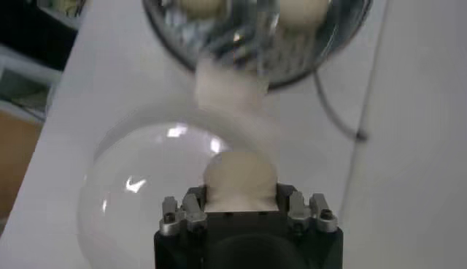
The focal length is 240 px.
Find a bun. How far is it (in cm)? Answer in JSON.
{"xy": [240, 180], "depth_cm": 21.7}
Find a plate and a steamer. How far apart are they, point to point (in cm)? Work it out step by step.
Plate: pixel (139, 197), depth ~ 44.0 cm
Steamer: pixel (255, 36), depth ~ 34.4 cm
Offset across the image ~ 32.6 cm
Depth offset = 44.0 - 34.4 = 9.6 cm
Straight-line distance = sqrt(offset across the image**2 + depth offset**2) = sqrt(32.6**2 + 9.6**2) = 34.0 cm
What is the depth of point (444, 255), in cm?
52.9
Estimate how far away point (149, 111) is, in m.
0.46
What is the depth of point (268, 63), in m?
0.34
